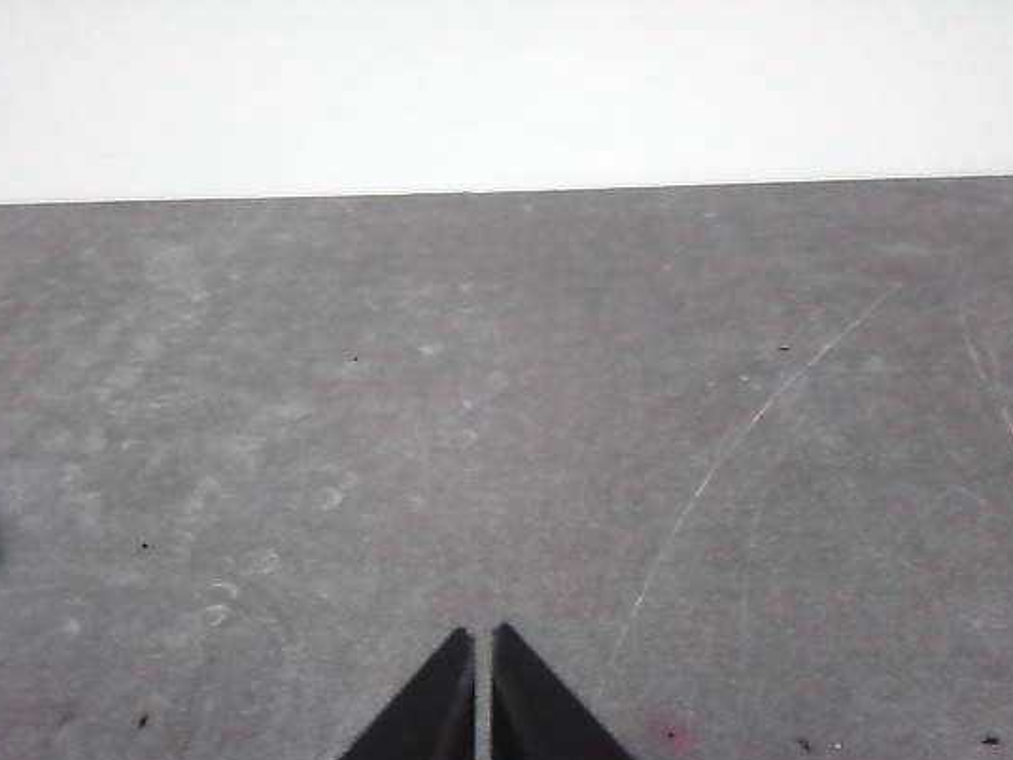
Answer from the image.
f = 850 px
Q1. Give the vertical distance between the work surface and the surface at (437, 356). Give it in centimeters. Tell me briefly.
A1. Its height is 0.0cm.

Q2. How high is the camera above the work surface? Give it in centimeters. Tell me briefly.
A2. The camera is at 20.9cm.

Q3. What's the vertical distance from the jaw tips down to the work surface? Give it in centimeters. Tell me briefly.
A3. The tips are 11.6cm up.

